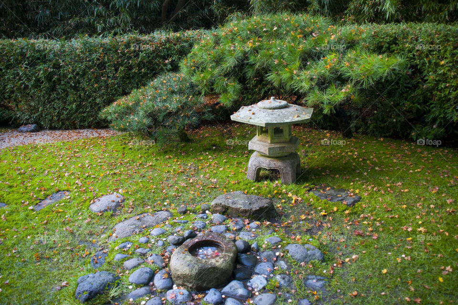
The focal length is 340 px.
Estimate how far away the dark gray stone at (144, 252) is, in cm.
347.4
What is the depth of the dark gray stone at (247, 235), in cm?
365.0
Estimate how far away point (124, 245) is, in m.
3.594
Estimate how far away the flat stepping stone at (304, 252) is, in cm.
330.1
